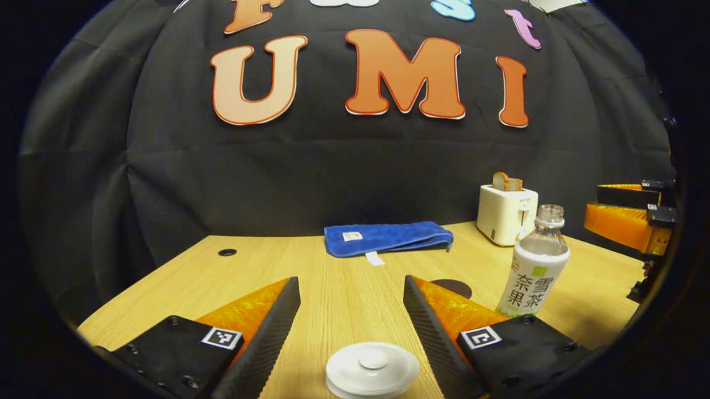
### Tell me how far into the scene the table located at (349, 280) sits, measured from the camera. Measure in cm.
44.1cm.

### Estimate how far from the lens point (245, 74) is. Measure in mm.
493mm.

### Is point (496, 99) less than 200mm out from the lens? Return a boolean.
False

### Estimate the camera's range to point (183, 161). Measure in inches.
20.8in.

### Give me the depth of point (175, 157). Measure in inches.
20.2in.

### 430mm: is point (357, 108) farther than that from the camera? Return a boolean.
True

